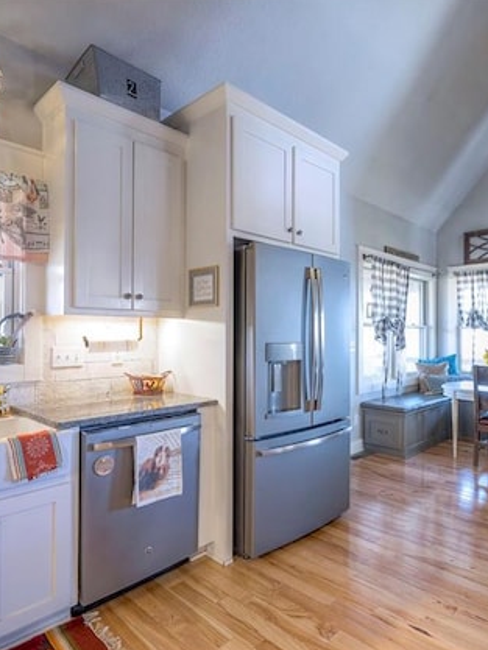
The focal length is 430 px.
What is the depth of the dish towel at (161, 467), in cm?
218.8
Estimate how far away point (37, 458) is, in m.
1.808
